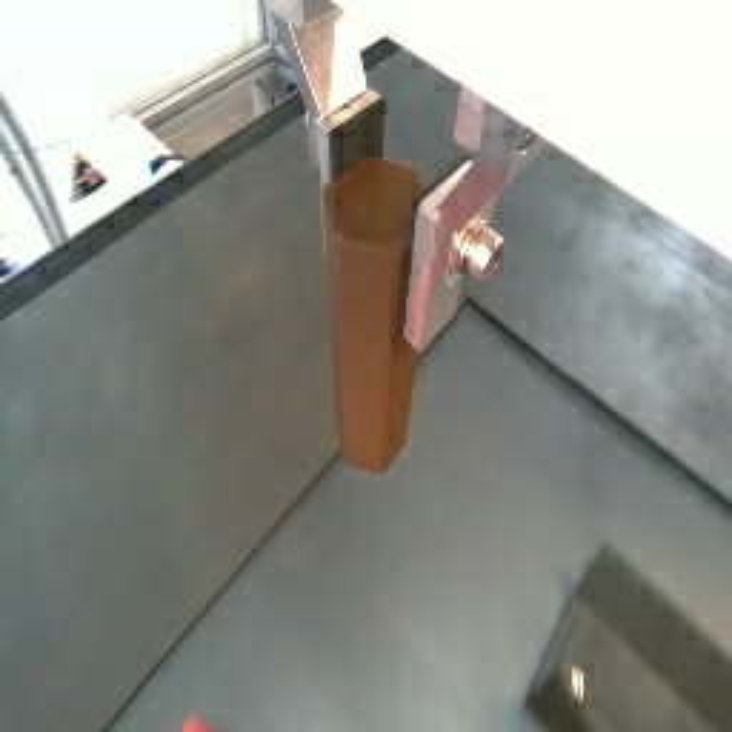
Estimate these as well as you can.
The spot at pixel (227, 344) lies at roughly 0.354 meters from the camera.
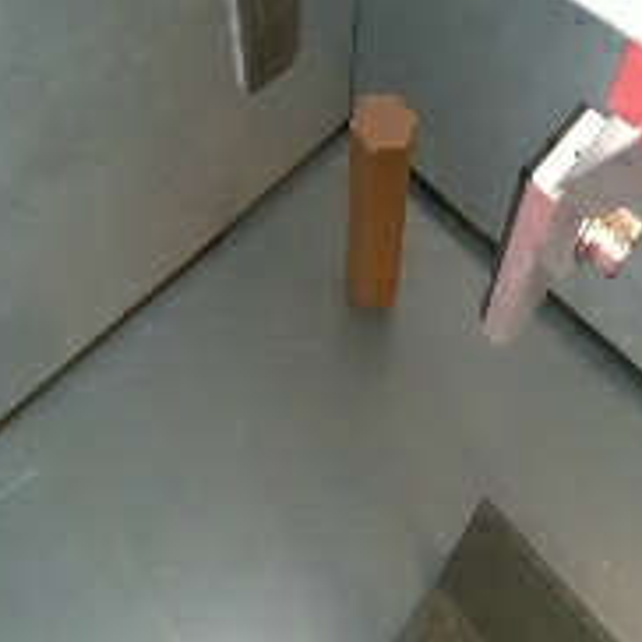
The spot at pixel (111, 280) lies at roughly 0.328 meters from the camera.
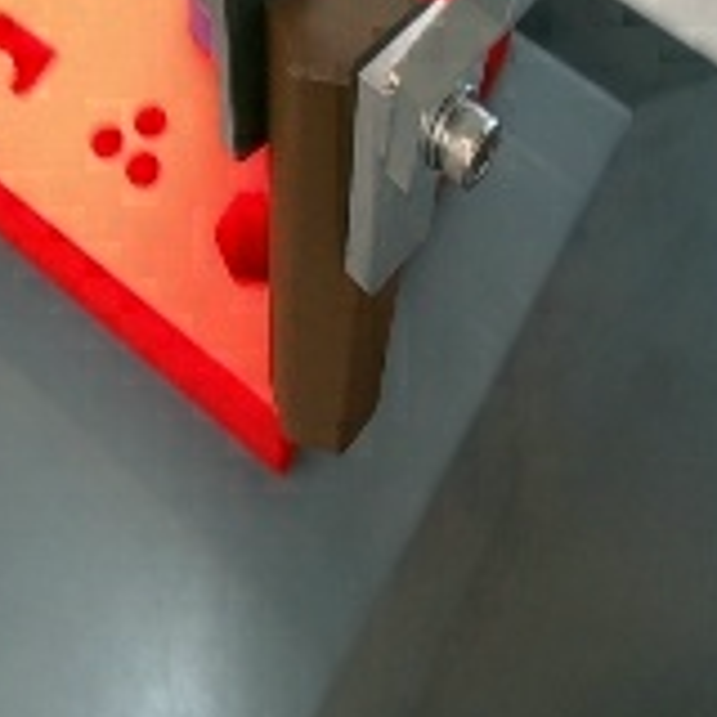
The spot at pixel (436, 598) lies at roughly 0.262 meters from the camera.
